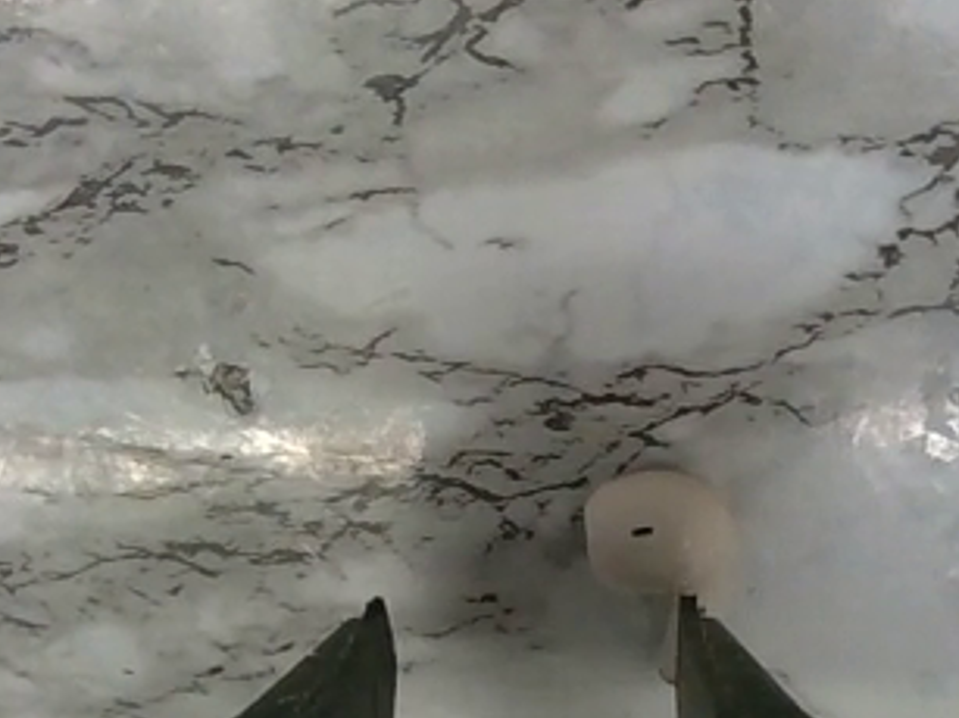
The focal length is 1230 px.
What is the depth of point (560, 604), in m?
0.165
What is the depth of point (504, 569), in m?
0.164
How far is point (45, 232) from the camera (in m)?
0.151
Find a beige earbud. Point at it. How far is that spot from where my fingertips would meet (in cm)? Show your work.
Where the fingertips would meet: pixel (532, 649), depth ≈ 14.9 cm
Beige earbud: pixel (660, 526), depth ≈ 15.9 cm
Ahead = object depth − fingertip depth = 15.9 − 14.9 = 1.0 cm
Right of the fingertips ≈ 1.6 cm
Down from the fingertips ≈ -1.5 cm
Total distance = √(ahead² + right² + down²) = √(1.0² + 1.6² + (-1.5)²) = 2.4 cm
